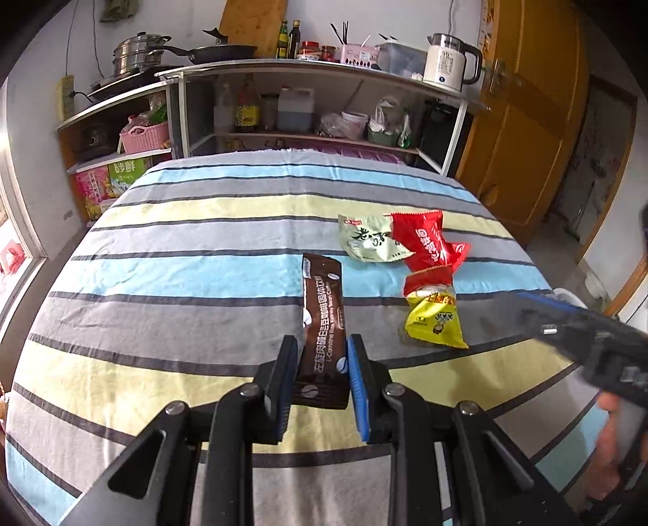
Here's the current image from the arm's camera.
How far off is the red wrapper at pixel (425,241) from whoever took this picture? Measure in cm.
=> 24 centimeters.
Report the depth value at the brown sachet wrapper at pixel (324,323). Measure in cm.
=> 13 centimeters.
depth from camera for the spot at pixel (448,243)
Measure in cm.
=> 23 centimeters.
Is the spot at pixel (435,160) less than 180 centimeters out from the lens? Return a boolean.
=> True
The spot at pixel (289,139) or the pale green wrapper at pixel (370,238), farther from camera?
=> The spot at pixel (289,139).
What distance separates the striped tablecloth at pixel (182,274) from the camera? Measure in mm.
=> 176 millimeters.
